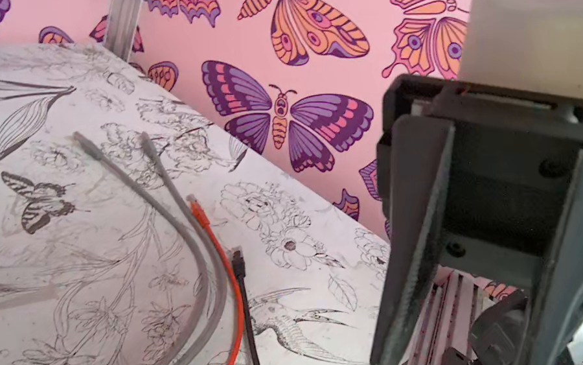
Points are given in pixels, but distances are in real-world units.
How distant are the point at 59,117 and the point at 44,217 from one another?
0.636 ft

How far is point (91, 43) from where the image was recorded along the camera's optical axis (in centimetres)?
85.0

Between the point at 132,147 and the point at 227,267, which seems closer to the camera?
the point at 227,267

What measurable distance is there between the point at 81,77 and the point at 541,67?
70.8 centimetres

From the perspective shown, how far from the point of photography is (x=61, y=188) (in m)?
0.494

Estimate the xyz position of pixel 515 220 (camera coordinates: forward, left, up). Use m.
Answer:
(0.155, -0.084, -0.013)

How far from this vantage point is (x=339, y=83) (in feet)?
2.386

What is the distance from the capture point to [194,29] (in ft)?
2.698

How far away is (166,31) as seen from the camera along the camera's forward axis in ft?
2.787

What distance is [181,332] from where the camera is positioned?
0.401m

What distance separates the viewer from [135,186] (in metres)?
0.545

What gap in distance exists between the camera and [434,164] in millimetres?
137

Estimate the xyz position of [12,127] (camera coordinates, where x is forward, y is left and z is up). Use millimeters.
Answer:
(546, 317, 56)

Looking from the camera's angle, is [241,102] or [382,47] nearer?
[382,47]

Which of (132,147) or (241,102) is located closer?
(132,147)

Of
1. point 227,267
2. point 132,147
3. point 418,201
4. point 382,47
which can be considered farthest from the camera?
point 382,47

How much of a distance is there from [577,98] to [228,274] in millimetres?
403

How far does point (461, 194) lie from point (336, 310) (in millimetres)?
380

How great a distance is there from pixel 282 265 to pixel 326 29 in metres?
0.371

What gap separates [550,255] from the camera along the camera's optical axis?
11.4 cm

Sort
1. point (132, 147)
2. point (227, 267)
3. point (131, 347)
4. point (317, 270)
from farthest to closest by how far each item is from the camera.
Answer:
1. point (132, 147)
2. point (317, 270)
3. point (227, 267)
4. point (131, 347)

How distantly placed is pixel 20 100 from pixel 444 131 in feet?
1.980

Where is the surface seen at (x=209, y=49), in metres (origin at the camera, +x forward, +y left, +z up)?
(0.819, 0.141, 0.216)
